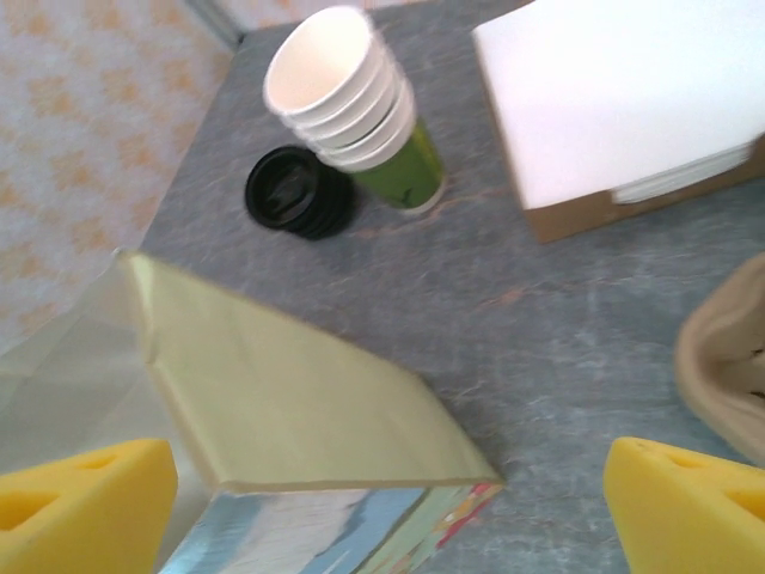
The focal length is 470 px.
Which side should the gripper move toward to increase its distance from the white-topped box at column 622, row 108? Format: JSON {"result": "left"}
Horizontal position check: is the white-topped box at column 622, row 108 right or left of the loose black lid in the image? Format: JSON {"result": "right"}
